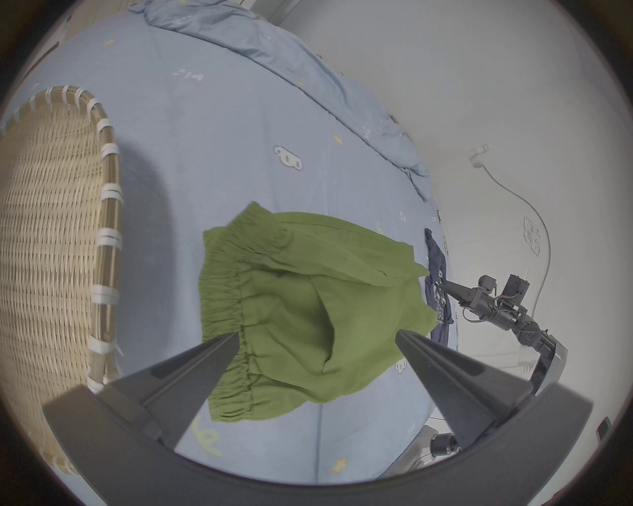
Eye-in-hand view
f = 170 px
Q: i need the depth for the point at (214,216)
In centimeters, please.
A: I'd say 15.1 centimeters.
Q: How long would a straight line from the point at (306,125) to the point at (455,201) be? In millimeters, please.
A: Roughly 1158 millimeters in a straight line.
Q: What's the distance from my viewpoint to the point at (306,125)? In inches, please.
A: Its depth is about 11.4 inches.
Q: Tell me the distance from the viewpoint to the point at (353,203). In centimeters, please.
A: Around 31.8 centimeters.
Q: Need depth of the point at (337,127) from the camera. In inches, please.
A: Somewhere near 14.9 inches.
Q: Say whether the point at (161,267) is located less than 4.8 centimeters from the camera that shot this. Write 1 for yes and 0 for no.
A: 0
